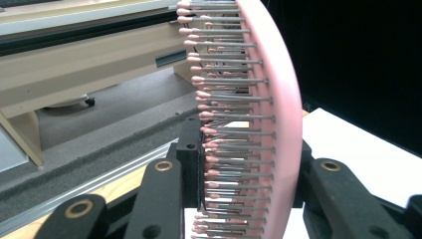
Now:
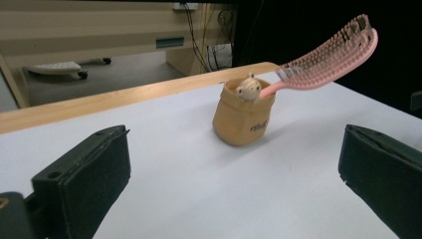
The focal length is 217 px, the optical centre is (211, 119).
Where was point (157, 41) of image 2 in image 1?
[157, 60]
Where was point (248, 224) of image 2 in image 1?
out of view
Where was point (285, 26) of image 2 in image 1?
[299, 24]
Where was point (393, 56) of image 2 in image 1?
out of view
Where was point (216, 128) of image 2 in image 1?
out of view
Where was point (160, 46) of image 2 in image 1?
[161, 64]
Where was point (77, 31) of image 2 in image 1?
[68, 67]
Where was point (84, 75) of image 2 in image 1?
[91, 102]
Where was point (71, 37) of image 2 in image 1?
[63, 75]
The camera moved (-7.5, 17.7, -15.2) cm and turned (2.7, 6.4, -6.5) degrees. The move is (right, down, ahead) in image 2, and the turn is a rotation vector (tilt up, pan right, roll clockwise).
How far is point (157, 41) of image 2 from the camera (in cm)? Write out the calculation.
Same point in image 1: (157, 60)
Lens distortion: small
Corrected for the turn = (157, 60) rotated by (-2.7, -6.4, 6.5) degrees = (138, 62)
Parallax in y = 62 - 41 = 21 px
Pixels from centre = 62 - 119 = -57 px
Depth = (focal length · move down - pixels from centre · move ahead) / parallax = (217 · 17.7 - (-57) · (-15.2)) / 21 = (3840.9 - 866.4) / 21 = 2974.5 / 21 = 141.6 cm
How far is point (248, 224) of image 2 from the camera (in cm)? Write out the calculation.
Same point in image 1: out of view, so can't triangulate
Depth by eye ≈ 21.9 cm
